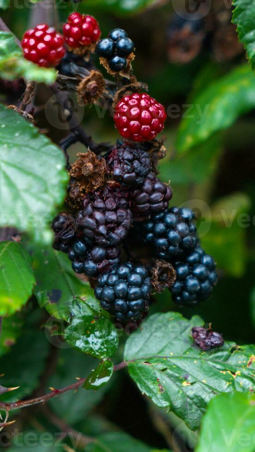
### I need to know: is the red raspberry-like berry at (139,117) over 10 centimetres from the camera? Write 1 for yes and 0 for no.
1

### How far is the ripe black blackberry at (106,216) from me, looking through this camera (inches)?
7.6 inches

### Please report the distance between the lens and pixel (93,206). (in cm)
19.5 centimetres

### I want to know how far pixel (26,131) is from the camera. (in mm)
181 millimetres

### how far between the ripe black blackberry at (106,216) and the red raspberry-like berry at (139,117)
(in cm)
3.2 centimetres

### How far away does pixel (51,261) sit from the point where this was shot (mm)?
217 millimetres

